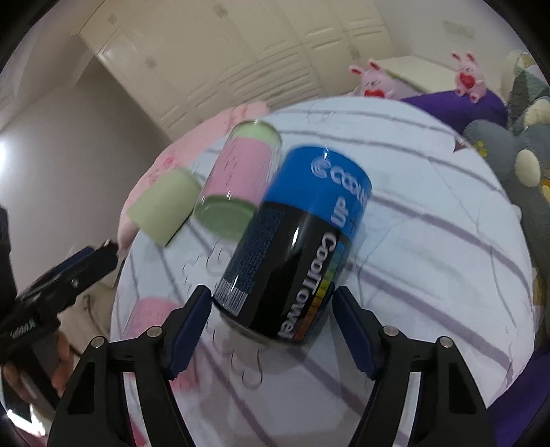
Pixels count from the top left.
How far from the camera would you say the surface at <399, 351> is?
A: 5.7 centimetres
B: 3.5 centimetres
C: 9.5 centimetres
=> A
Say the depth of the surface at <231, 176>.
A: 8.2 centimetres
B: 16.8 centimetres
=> B
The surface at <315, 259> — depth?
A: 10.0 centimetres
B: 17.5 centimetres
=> A
